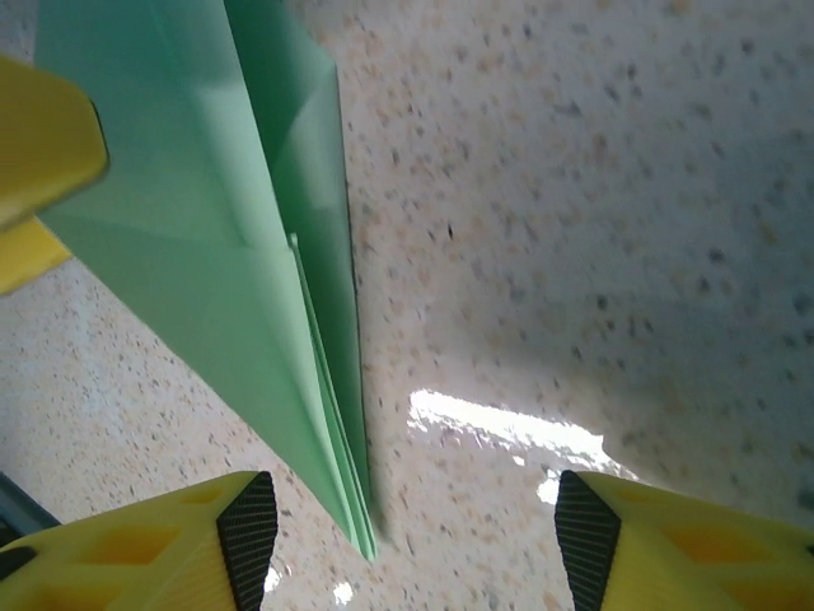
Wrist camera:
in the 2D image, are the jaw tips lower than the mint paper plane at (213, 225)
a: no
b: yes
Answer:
b
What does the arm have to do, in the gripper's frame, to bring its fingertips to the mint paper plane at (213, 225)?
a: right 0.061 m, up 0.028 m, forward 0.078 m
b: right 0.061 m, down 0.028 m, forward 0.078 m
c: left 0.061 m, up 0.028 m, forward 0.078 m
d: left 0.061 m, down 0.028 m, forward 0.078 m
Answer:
c
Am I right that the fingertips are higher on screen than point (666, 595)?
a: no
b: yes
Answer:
b
